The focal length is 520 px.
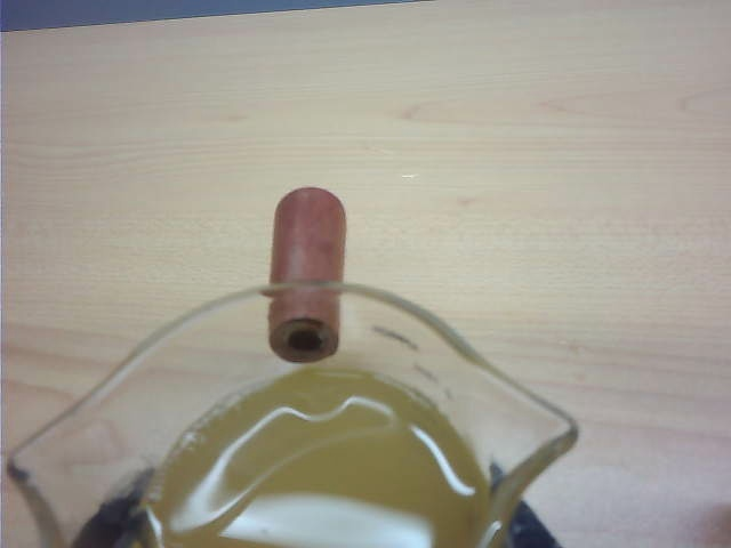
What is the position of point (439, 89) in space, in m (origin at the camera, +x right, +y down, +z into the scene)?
(0.036, -0.099, 0.281)

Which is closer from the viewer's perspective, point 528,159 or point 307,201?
point 307,201

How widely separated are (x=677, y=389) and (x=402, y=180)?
12.7cm

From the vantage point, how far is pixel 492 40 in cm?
32.9

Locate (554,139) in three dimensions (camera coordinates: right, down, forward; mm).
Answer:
(80, -58, 229)

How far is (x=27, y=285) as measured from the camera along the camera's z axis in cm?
18.8

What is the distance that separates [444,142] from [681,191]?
0.319 ft

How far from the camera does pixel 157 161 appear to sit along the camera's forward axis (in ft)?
0.823

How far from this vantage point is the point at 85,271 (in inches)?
7.52

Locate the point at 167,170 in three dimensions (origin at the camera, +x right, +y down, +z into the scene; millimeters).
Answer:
(-95, -47, 243)

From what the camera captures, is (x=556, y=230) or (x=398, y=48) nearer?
(x=556, y=230)

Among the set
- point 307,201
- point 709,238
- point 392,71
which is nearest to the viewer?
point 307,201

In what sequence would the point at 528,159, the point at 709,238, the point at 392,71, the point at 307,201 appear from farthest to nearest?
1. the point at 392,71
2. the point at 528,159
3. the point at 709,238
4. the point at 307,201

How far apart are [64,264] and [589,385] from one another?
0.607 ft

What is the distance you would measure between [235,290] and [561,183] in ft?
0.427

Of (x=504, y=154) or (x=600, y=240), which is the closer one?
(x=600, y=240)

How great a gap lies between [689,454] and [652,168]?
126 millimetres

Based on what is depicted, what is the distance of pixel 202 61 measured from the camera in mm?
353

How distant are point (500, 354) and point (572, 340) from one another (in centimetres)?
2.1

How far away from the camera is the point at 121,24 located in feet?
1.460

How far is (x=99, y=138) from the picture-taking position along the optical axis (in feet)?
0.908

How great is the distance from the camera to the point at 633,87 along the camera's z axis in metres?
0.261

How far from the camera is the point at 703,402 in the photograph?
12.8cm
